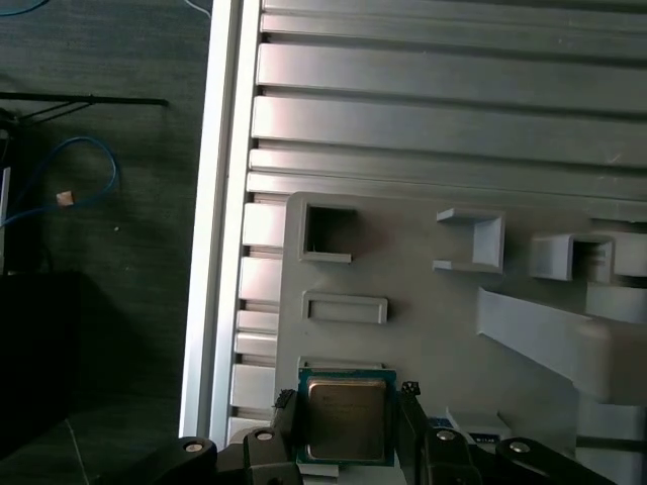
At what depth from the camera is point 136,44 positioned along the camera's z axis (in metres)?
1.17

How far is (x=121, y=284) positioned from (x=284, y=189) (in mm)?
1033

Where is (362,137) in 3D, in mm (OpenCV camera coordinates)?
(30, -81, 294)

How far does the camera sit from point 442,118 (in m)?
0.29

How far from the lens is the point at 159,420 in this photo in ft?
3.76

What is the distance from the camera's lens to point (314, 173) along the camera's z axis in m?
0.30

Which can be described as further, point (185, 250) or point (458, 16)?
point (185, 250)

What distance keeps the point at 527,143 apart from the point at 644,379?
0.20m

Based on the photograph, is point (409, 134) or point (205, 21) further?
point (205, 21)

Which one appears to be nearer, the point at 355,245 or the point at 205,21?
the point at 355,245

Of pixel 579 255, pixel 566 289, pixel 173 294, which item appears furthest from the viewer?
pixel 173 294

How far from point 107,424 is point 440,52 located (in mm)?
1295

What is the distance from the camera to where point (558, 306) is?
0.28 metres

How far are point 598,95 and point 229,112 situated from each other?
27.3 cm

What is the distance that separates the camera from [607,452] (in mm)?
289

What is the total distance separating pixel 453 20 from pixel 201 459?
1.048 ft

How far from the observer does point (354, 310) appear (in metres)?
0.28

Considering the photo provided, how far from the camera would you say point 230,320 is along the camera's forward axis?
0.973 feet

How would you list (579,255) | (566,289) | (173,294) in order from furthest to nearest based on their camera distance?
(173,294), (566,289), (579,255)

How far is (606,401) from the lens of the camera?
0.478ft

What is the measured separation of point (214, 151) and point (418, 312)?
7.45 inches

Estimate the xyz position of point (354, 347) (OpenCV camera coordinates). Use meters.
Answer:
(0.023, 0.071, 0.286)

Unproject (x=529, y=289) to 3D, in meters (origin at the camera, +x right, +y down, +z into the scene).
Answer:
(0.148, 0.030, 0.284)
